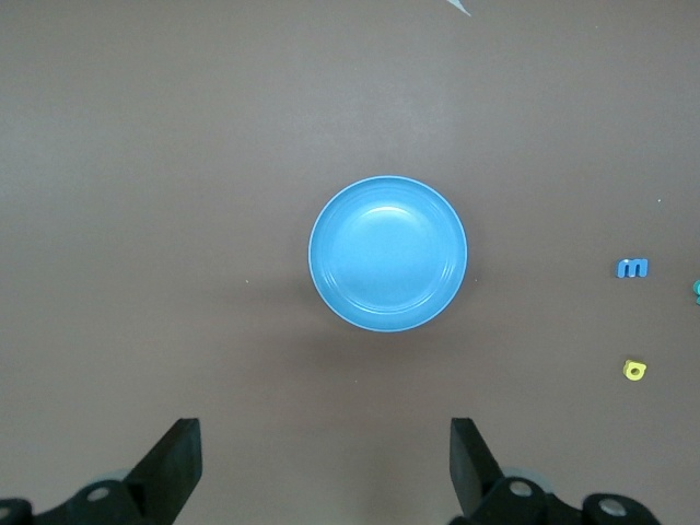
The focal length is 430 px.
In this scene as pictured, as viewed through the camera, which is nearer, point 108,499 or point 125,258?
point 108,499

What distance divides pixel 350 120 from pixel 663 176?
394 millimetres

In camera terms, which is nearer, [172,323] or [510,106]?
[510,106]

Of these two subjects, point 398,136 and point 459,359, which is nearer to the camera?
point 398,136

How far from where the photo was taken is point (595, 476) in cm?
59.4

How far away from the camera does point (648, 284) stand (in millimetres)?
546

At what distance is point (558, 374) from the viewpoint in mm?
571

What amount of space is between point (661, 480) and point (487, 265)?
1.315ft

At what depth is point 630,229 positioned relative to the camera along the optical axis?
1.751 feet

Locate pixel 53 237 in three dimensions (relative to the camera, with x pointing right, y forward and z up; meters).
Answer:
(-0.405, 0.567, 0.040)

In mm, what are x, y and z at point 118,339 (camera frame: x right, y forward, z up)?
(-328, 588, -101)

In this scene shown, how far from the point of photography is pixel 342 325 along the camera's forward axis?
1.872 ft

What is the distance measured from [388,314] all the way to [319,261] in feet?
0.37

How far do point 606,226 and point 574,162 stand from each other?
93 millimetres

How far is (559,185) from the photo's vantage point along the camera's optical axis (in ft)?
1.73

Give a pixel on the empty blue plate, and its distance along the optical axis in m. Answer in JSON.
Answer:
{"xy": [388, 254], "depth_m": 0.546}

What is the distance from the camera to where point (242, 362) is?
0.59m

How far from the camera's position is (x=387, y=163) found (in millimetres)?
533
